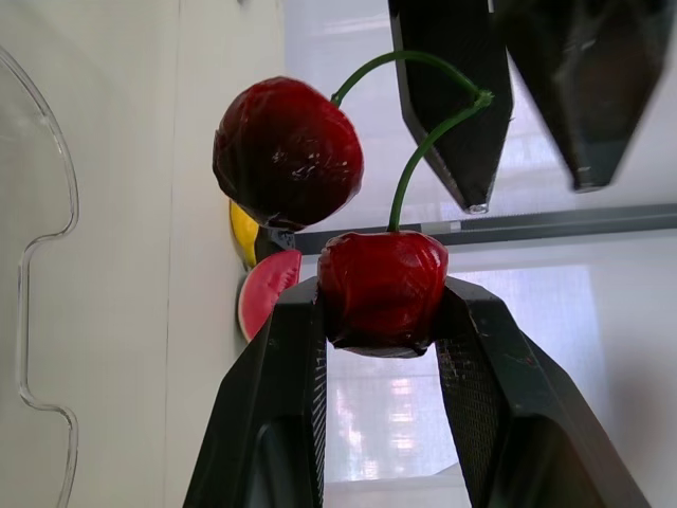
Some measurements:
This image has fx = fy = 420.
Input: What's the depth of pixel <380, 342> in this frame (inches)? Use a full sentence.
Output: Relative to the camera, pixel <380, 342> sits at a depth of 3.3 inches.
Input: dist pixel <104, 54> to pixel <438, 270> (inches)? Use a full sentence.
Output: In the real scene, pixel <104, 54> and pixel <438, 270> are separated by 10.7 inches, point to point.
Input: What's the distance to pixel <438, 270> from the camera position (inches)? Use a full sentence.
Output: Along the camera's viewing axis, pixel <438, 270> is 3.3 inches out.
